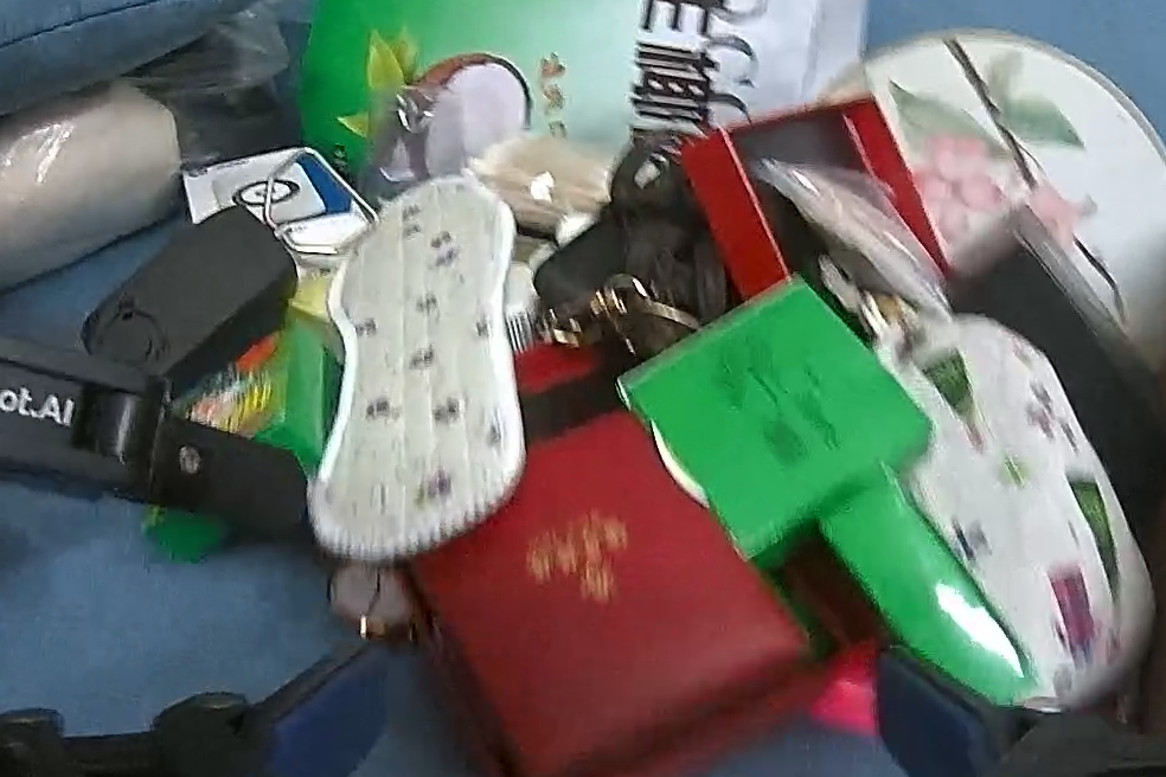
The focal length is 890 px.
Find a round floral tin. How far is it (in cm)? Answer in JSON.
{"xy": [1025, 146], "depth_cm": 35.2}
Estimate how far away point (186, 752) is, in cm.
7.7
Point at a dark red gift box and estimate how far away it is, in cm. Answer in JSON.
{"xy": [609, 610], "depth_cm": 19.3}
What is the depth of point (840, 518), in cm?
19.5
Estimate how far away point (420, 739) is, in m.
0.20
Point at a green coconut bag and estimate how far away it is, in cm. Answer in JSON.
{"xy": [564, 17], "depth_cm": 39.4}
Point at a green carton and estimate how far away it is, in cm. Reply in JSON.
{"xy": [776, 408], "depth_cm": 22.6}
